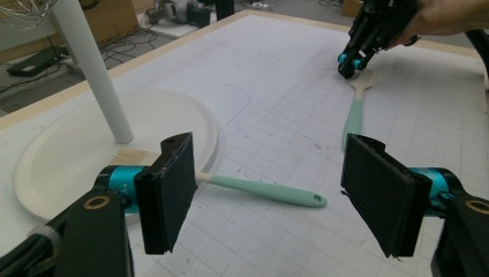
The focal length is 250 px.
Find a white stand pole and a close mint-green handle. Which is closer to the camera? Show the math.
White stand pole: pixel (68, 14), depth ≈ 18.6 cm
Close mint-green handle: pixel (292, 195), depth ≈ 22.6 cm
Comparison: 18.6 < 22.6
Closer: white stand pole
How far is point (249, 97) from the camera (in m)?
0.362
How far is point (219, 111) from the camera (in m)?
0.337
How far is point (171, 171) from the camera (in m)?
0.076
